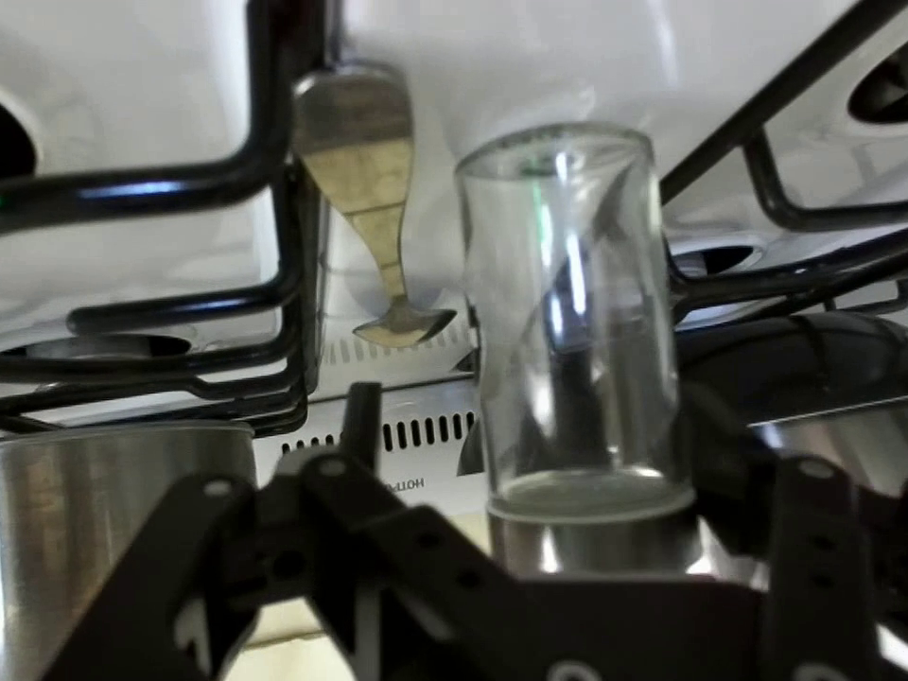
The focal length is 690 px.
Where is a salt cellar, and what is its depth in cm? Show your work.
Location: (574, 323)
Edges: (478, 365), (675, 341)
Apparent span = √((675 - 478)² + (365 - 341)²) = 198 px
Actual span ≈ 4.4 cm
Distance from the camera = focal length · actual span / apparent span = 690 · 4.4 / 198 = 15.3 cm
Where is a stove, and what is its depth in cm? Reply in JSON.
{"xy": [115, 57], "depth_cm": 13.5}
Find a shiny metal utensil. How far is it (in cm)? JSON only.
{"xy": [371, 170], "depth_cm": 14.9}
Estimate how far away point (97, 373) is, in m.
0.196
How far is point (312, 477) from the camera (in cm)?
11.8
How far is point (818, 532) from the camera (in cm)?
9.6
